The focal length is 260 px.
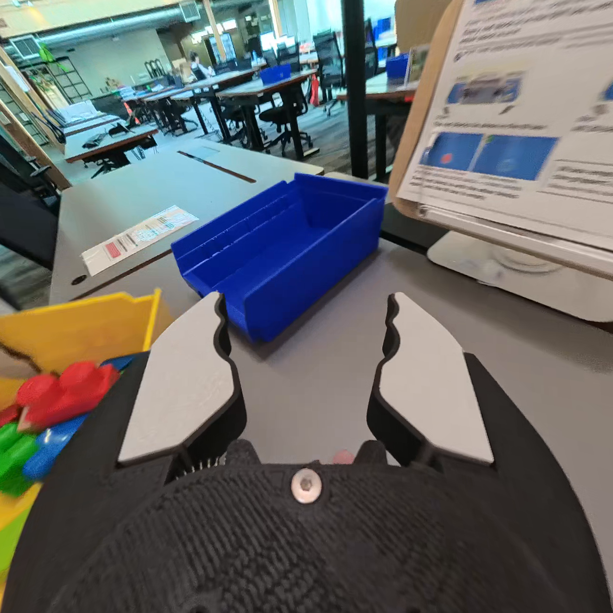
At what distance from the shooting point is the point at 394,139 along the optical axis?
2.33 metres

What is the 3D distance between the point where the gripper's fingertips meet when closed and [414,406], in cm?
8.8

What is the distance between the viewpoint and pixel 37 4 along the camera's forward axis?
432.3cm

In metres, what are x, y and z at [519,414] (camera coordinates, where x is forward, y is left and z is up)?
(0.067, -0.055, -0.028)

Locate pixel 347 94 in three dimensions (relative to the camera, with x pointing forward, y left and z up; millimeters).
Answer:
(667, -106, 550)

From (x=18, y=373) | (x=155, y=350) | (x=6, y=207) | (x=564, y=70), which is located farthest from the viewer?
(x=6, y=207)

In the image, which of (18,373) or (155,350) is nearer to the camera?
(155,350)

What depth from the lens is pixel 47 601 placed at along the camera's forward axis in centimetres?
4.0

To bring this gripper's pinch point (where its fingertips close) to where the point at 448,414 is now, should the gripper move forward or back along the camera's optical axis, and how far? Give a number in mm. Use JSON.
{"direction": "back", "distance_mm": 78}

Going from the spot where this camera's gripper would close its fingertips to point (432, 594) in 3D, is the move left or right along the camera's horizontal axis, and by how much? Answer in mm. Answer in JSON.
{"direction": "right", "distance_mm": 18}

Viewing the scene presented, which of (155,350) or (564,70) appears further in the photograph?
(564,70)

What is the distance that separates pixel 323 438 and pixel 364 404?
57 mm

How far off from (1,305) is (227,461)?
341mm

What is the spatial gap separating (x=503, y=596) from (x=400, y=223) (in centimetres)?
52.5

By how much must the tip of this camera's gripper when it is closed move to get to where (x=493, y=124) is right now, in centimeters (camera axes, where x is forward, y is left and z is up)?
(12.0, -19.2, 17.9)

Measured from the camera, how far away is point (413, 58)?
58.83 inches

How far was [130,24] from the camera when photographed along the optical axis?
478.4cm

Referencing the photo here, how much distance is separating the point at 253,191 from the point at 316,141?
3456mm

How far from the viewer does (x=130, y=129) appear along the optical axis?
240.6cm

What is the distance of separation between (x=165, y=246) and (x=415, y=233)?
1.847 feet

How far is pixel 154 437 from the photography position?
6.2cm

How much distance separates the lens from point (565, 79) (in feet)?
0.73

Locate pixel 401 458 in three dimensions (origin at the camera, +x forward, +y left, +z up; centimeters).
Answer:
(7.0, -2.6, -4.1)

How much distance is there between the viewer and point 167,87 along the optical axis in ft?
16.38

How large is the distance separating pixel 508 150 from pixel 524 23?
0.10m

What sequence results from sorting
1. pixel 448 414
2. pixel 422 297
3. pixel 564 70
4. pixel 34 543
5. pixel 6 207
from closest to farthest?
pixel 34 543
pixel 448 414
pixel 564 70
pixel 422 297
pixel 6 207

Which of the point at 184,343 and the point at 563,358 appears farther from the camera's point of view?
the point at 563,358
